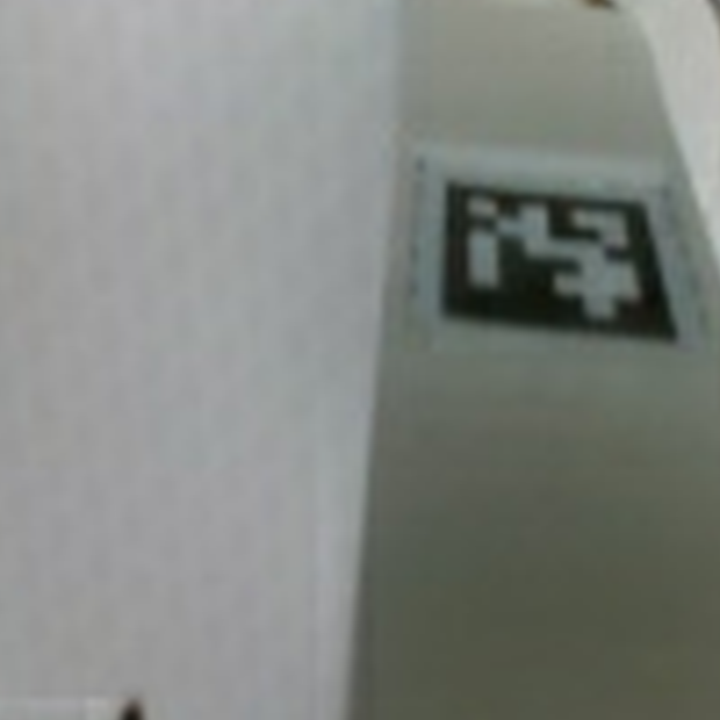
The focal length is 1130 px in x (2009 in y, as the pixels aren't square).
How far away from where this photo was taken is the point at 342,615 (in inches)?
8.11

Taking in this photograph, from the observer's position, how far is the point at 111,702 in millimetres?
211

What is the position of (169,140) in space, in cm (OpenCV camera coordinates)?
(-3.1, -2.0, 18.8)

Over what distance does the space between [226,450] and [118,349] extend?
0.020m

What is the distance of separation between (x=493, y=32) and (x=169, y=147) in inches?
2.46

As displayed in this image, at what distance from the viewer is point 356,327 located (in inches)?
7.64

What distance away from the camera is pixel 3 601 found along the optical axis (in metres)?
0.207

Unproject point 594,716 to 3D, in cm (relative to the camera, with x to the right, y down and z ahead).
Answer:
(1.3, 1.1, 6.4)

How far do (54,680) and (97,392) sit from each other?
32mm

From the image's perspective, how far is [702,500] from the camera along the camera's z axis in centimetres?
7.8

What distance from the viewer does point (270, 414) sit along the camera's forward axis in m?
0.198

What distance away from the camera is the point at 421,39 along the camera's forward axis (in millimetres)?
150

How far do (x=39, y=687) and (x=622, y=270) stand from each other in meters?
0.139

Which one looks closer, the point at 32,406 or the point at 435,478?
the point at 435,478

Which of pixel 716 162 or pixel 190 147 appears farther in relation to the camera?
pixel 190 147

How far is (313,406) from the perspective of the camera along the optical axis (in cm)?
19.7

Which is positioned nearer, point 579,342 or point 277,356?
point 579,342

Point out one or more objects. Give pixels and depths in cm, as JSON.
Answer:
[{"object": "leg", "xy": [608, 514], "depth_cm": 7.7}]
